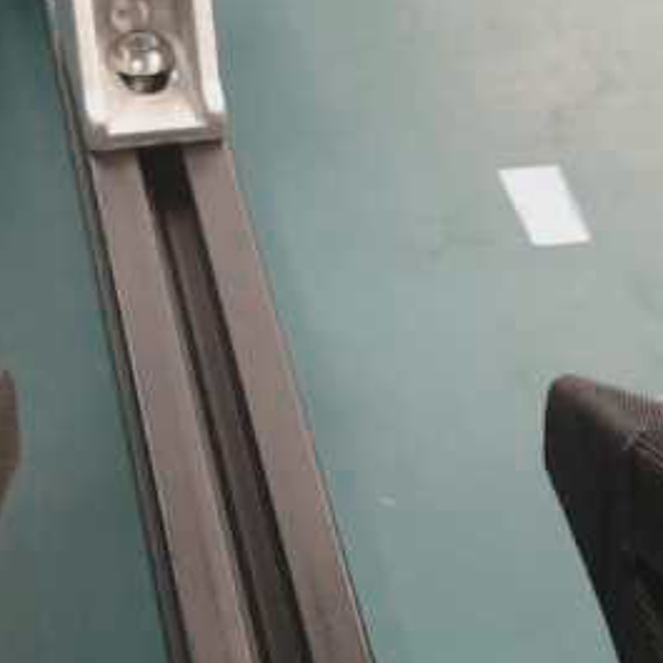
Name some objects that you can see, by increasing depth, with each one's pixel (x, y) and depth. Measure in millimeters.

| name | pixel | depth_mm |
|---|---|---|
| metal screw | [143, 61] | 216 |
| white paper piece | [541, 198] | 266 |

